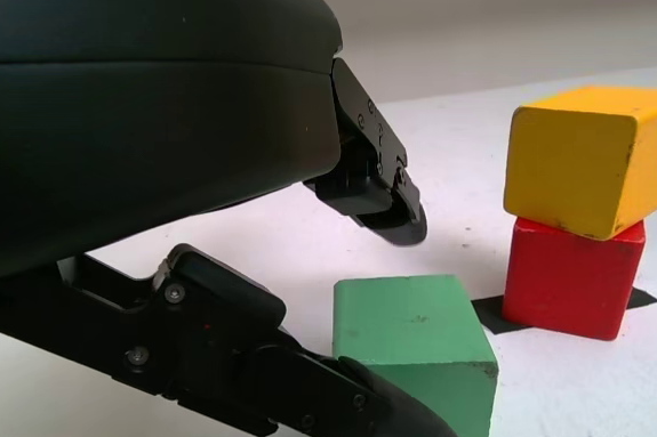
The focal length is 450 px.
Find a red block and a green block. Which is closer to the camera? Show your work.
Red block: at (569, 281), depth ≈ 18.2 cm
Green block: at (411, 329), depth ≈ 13.6 cm
Comparison: 13.6 < 18.2
Closer: green block
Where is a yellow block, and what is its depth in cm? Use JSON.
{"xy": [587, 160], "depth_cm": 15.8}
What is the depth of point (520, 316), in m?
0.20
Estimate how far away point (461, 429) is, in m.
0.14
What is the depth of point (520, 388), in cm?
17.2
